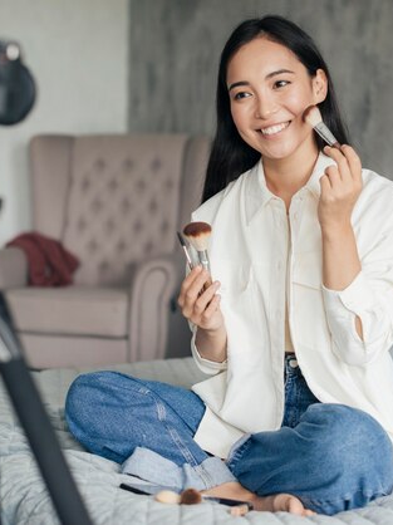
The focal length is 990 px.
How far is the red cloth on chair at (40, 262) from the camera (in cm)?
469.5
